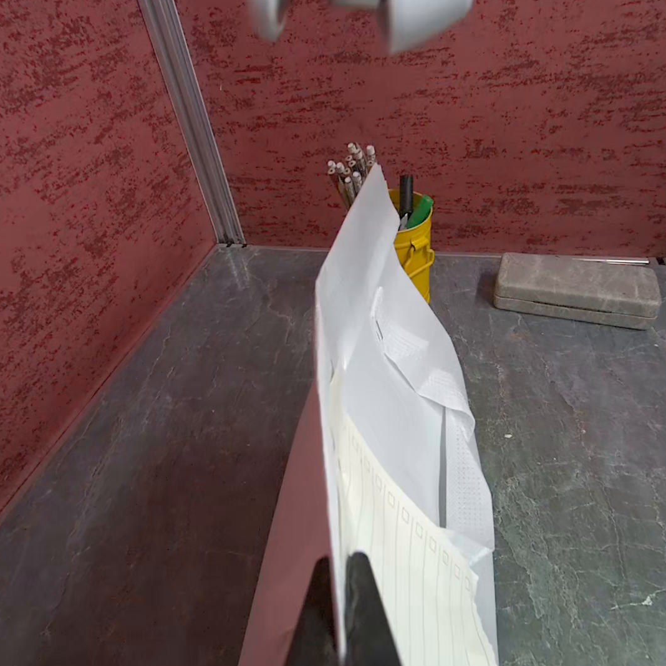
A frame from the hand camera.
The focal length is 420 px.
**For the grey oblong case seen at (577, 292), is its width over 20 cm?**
No

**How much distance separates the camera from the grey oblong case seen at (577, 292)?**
18.0 in

